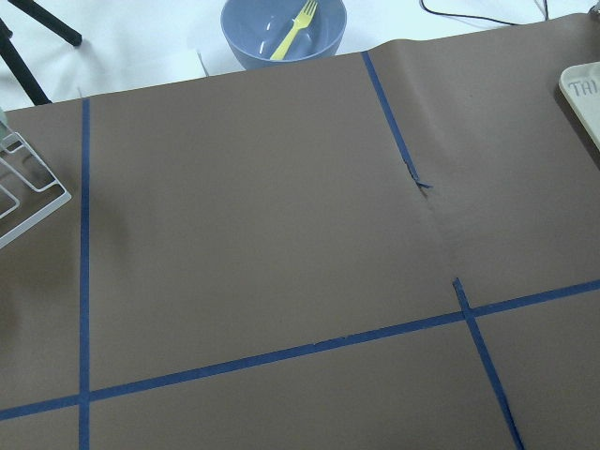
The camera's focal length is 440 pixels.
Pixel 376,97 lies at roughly 59.7 cm from the camera.
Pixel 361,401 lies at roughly 42.8 cm from the camera.
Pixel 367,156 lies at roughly 55.5 cm from the camera.
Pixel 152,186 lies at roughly 54.0 cm from the camera.
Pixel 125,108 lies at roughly 59.4 cm from the camera.
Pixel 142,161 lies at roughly 55.6 cm from the camera.
